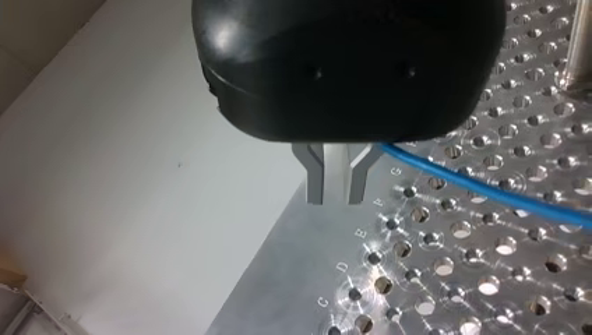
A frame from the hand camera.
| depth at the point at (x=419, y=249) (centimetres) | 21 |
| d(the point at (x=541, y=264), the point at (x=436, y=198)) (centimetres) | 5 |
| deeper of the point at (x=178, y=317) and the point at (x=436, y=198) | point at (x=178, y=317) |
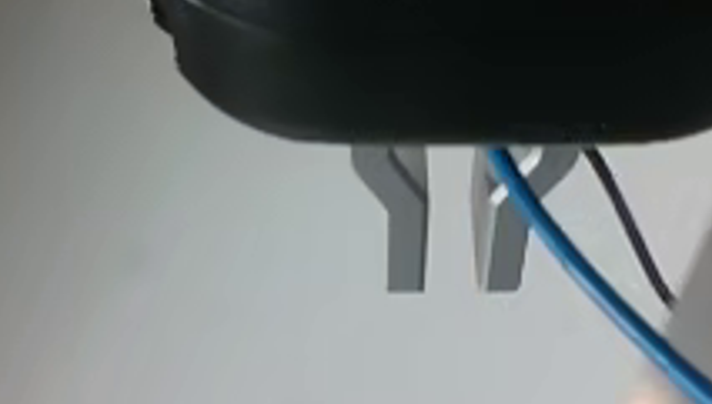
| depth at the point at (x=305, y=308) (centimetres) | 118 |
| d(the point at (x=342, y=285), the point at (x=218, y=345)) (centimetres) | 17 |
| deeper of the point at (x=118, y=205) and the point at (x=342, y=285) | point at (x=118, y=205) |
